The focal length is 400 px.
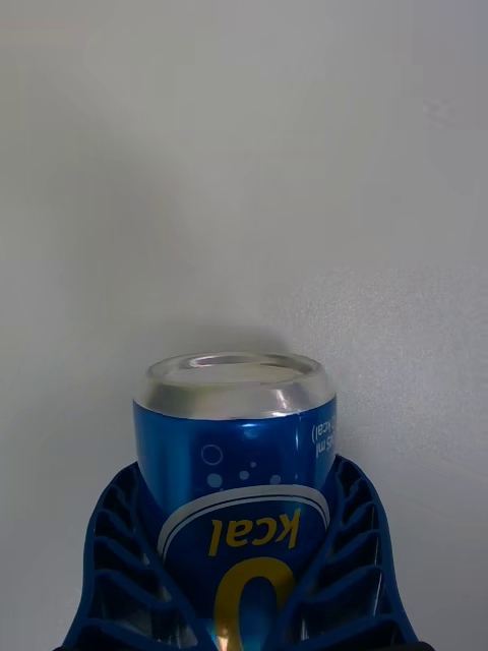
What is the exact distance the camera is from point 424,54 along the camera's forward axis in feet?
0.442

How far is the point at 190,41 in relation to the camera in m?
0.141

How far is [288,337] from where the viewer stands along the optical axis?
5.54 inches

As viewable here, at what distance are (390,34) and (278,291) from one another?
0.096 m

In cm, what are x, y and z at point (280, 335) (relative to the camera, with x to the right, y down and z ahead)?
(1.3, 0.3, 14.1)

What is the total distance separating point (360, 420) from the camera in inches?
5.40

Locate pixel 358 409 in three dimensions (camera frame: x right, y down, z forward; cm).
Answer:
(4.0, 2.8, 13.7)

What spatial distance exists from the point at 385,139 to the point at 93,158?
10.5 cm

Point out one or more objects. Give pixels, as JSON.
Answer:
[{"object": "can", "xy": [237, 458]}]

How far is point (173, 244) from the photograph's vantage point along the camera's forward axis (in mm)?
144

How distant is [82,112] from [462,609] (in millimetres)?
218

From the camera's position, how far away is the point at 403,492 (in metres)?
0.136

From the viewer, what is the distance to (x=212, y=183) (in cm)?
14.2

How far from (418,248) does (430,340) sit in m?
0.031

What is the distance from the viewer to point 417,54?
0.135 m
